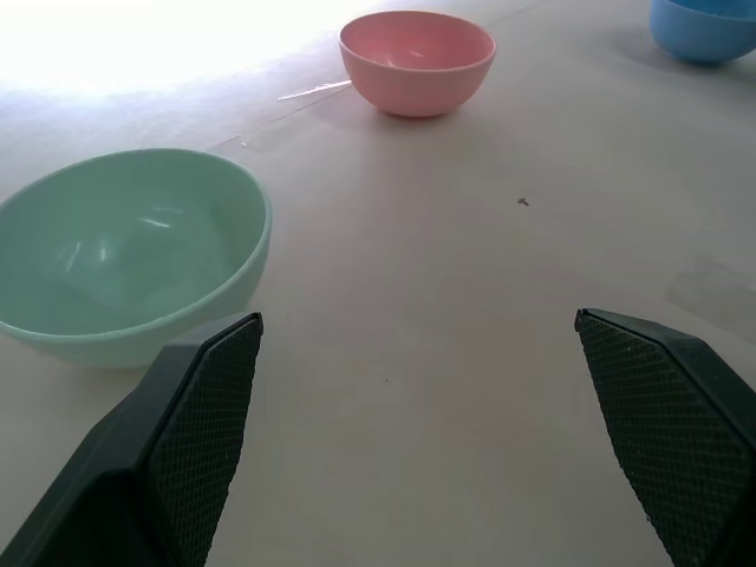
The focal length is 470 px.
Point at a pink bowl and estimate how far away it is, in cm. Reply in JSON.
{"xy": [384, 53], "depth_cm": 40.8}
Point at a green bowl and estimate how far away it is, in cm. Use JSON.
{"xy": [130, 248], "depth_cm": 25.0}
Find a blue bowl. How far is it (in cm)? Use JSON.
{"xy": [704, 26], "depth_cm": 44.6}
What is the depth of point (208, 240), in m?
0.26
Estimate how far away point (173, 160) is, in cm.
25.3
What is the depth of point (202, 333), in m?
0.08
